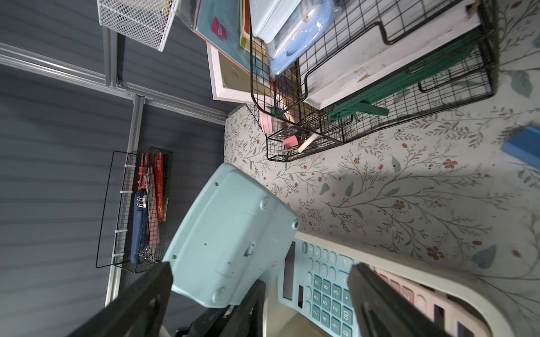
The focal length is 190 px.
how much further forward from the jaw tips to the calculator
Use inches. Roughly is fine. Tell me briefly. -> Looks like 6 inches.
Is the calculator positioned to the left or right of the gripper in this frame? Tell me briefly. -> Right for the calculator.
